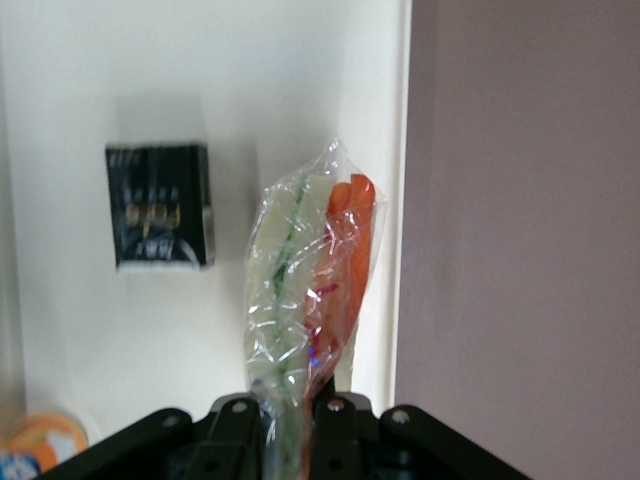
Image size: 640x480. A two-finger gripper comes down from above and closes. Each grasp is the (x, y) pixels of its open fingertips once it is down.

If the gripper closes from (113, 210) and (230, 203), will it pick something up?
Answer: Yes

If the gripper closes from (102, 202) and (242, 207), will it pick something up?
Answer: Yes

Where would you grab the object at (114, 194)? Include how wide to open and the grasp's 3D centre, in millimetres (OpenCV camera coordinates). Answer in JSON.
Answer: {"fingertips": [[164, 139], [180, 272]], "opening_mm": 82, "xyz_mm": [-94, -21, 237]}

